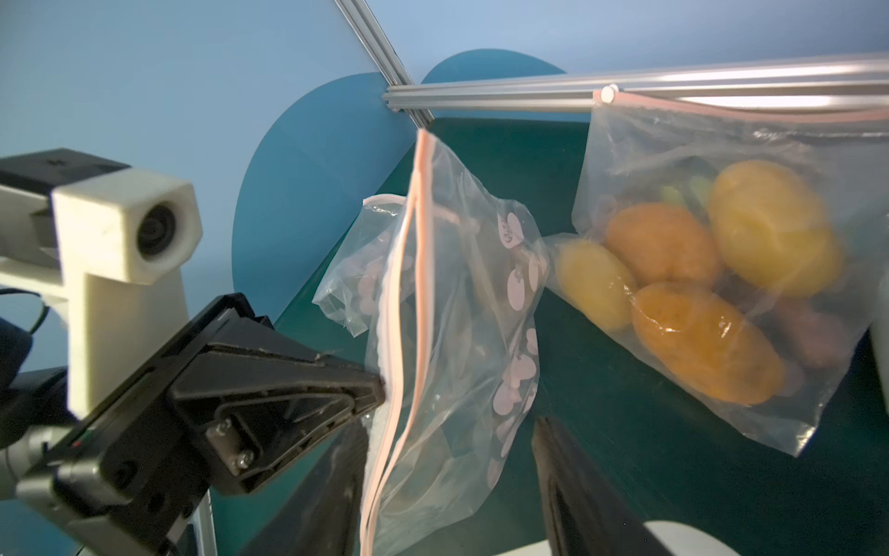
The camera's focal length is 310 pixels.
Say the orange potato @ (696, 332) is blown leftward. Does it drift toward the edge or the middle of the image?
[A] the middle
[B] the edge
[A] the middle
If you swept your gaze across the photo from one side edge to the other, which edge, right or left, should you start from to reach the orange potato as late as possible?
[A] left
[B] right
[A] left
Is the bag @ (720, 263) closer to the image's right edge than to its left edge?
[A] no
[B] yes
[B] yes
